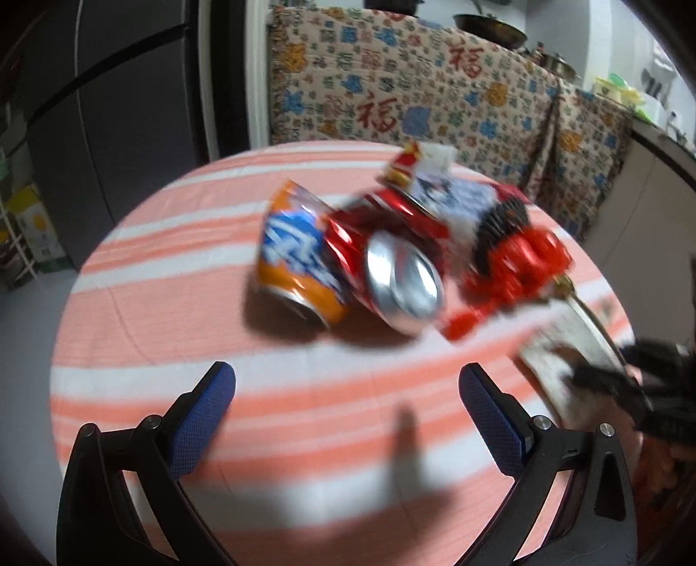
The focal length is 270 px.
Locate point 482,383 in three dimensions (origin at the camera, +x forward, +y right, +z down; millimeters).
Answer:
(88, 52, 36)

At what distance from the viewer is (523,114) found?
0.633m

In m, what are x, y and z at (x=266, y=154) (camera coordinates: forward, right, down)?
(0.398, -0.133, -0.222)

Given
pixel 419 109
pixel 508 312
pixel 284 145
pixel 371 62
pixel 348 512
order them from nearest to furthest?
pixel 348 512, pixel 508 312, pixel 284 145, pixel 371 62, pixel 419 109

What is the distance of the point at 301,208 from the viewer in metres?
0.160

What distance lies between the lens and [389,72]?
55.4 cm

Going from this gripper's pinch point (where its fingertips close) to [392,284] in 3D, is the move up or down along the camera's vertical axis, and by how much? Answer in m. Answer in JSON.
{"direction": "up", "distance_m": 0.036}

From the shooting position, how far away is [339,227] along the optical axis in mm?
154

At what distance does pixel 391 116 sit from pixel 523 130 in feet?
1.667

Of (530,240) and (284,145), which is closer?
(530,240)

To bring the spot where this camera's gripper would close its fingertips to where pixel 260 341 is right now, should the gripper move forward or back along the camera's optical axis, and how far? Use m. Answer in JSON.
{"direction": "forward", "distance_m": 0.035}

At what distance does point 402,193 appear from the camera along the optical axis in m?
0.147

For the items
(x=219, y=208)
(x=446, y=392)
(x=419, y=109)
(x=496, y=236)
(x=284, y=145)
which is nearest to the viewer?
(x=446, y=392)

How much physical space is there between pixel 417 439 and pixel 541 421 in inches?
3.24

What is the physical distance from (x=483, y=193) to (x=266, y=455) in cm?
28.2

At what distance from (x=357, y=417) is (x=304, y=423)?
0.097 feet

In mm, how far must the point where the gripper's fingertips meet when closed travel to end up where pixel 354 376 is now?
31

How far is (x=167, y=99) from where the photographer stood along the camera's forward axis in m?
0.471

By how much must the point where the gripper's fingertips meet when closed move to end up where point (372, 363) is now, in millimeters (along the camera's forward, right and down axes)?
(31, 17, 12)

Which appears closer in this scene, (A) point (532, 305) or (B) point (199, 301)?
(B) point (199, 301)

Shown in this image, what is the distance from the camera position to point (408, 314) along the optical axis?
0.460 ft

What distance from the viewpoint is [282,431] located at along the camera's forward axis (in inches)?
5.03

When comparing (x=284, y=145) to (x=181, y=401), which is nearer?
(x=181, y=401)

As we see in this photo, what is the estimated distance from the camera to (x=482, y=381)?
0.292ft

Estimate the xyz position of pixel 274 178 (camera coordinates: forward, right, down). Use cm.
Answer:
(33.3, -9.5, -14.6)

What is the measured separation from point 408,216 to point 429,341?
85 millimetres

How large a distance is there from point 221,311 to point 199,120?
2.191 feet
